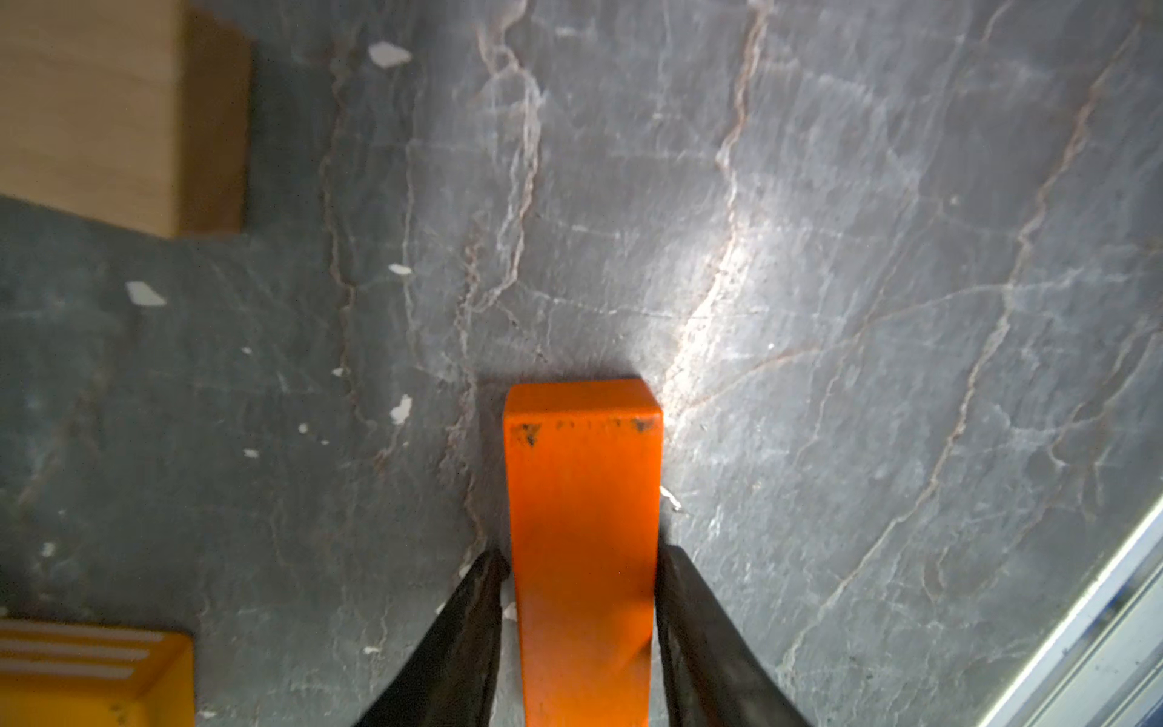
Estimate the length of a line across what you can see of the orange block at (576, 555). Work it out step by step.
Real size ~ 2.8 cm
Endpoints: (512, 558), (656, 552)
Size in the image = sqrt((656 - 512)**2 + (558 - 552)**2) = 144 px
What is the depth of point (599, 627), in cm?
8.5
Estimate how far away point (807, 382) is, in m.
0.09
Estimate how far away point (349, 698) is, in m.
0.10
